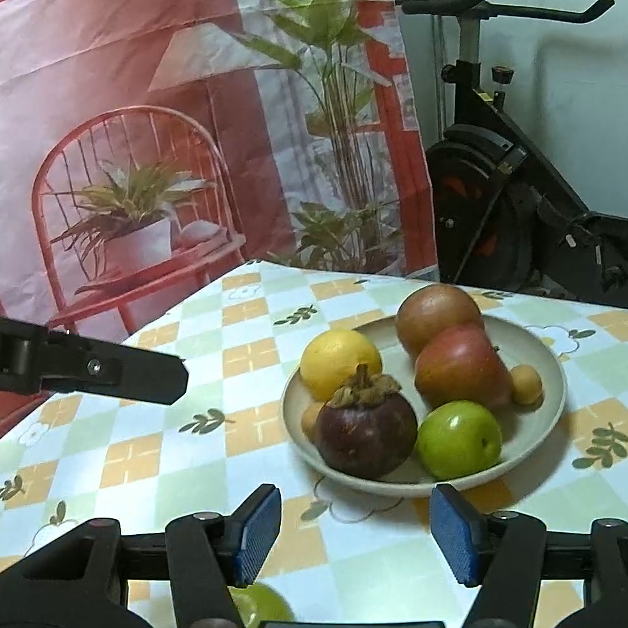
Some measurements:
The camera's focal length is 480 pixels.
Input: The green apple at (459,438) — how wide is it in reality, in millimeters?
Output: approx. 48 mm
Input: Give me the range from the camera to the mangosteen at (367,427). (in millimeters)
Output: approx. 253 mm
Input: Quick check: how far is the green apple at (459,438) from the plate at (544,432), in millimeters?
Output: approx. 57 mm
